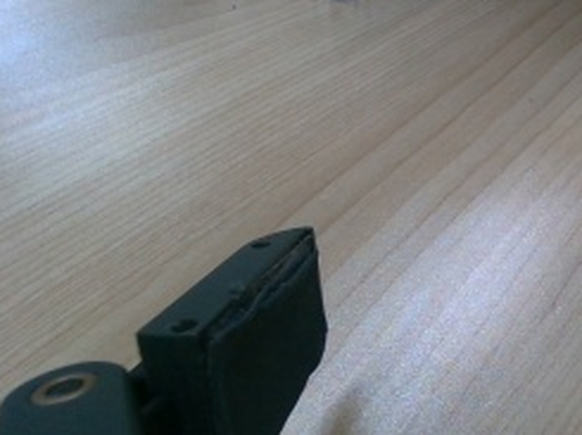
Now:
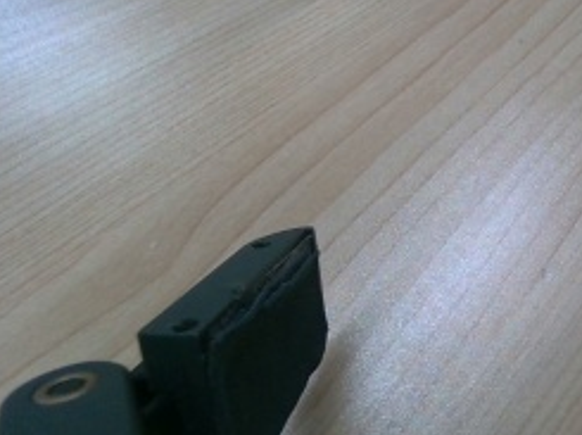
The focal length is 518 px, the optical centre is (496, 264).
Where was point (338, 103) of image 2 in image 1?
[371, 152]
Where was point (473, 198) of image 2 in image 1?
[492, 238]
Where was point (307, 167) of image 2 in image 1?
[345, 208]
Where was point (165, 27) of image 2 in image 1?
[218, 82]
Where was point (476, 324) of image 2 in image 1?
[495, 349]
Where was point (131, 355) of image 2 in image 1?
hidden
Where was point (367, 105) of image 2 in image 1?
[397, 154]
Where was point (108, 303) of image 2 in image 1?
hidden
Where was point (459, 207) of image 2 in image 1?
[479, 246]
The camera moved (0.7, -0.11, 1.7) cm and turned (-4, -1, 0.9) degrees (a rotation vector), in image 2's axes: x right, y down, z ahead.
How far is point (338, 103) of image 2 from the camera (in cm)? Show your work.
Same point in image 1: (371, 152)
Lens distortion: small
Without the rotation = (371, 152) rotated by (4, 1, -0.9) degrees = (376, 116)
Shift in x = 376 - 338 = 38 px
Pixels from centre = 376 - 496 = -120 px
Depth = (focal length * move right - pixels from centre * move ahead) / shift = (518 * 0.7 - (-120) * 1.7) / 38 = (362.6 - (-204)) / 38 = 566.6 / 38 = 14.9 cm
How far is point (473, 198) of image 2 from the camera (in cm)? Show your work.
Same point in image 1: (492, 238)
Lens distortion: small
Without the rotation = (492, 238) rotated by (4, 1, -0.9) degrees = (500, 202)
Shift in x = 500 - 473 = 27 px
Pixels from centre = 500 - 496 = 4 px
Depth = (focal length * move right - pixels from centre * move ahead) / shift = (518 * 0.7 - 4 * 1.7) / 27 = (362.6 - 6.8) / 27 = 355.8 / 27 = 13.2 cm
